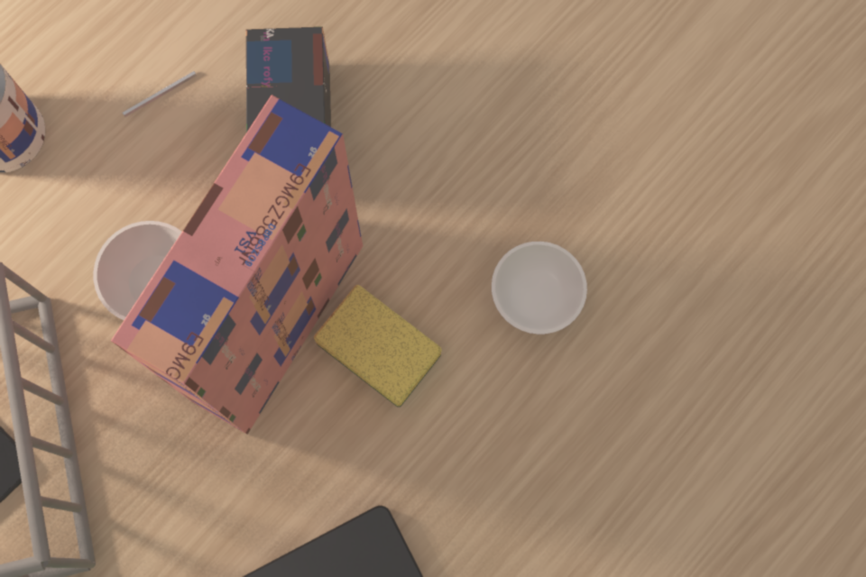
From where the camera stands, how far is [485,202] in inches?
40.10

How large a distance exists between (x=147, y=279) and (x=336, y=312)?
0.554 feet

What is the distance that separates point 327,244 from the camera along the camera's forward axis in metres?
0.88

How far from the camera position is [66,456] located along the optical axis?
0.94 metres

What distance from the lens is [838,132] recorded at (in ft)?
3.40

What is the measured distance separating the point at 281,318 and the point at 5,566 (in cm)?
26.1

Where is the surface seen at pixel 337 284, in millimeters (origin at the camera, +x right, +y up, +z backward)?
(-82, 3, -992)

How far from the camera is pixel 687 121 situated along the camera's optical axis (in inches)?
40.90

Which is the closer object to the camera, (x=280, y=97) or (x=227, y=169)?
(x=227, y=169)

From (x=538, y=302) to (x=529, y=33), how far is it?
0.25 meters

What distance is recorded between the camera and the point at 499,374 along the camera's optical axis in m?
0.98

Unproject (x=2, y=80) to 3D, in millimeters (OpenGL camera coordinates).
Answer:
(-345, 166, -926)

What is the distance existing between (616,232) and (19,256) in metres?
0.52

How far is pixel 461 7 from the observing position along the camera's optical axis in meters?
1.06

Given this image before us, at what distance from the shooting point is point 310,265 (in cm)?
86.0

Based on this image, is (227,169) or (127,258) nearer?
(227,169)

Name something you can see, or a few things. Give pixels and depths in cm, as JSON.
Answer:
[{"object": "sponge", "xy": [378, 345], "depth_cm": 96.2}]

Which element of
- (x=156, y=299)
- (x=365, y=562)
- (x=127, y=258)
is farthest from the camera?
(x=127, y=258)
